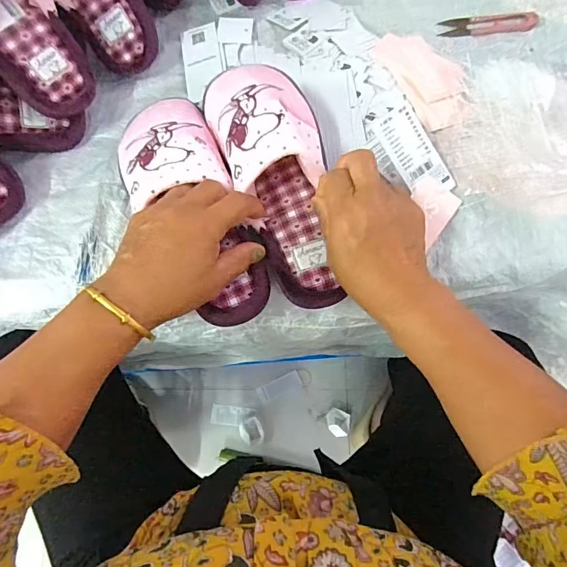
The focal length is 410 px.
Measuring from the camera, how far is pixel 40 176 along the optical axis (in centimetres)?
43.4

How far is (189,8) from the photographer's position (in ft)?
1.65

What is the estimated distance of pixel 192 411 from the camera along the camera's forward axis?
86.1 cm

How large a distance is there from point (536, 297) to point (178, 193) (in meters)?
0.43

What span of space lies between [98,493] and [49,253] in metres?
0.28

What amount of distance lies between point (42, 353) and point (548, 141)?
454mm

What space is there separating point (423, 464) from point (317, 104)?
0.43 meters

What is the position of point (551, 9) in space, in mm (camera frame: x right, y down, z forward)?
(297, -305, 469)

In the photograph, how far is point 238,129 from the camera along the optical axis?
1.179ft

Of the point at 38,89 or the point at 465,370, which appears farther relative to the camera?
the point at 38,89

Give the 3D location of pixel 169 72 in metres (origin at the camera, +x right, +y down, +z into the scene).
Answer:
(-0.132, -0.244, 0.478)

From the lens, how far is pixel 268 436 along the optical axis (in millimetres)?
846

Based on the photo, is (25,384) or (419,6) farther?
(419,6)

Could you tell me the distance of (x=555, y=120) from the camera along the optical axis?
1.297 ft

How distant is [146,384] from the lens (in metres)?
0.87

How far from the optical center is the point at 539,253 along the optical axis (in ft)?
1.31

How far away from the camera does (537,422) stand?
0.899 ft

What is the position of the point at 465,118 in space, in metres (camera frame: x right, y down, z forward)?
(0.186, -0.168, 0.428)

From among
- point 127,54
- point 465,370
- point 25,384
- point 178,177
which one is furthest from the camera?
point 127,54

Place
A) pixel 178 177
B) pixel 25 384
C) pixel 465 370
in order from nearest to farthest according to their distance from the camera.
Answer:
pixel 25 384 < pixel 465 370 < pixel 178 177

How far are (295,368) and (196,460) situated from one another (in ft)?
0.90

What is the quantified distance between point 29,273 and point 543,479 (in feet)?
1.49

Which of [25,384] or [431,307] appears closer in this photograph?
[25,384]
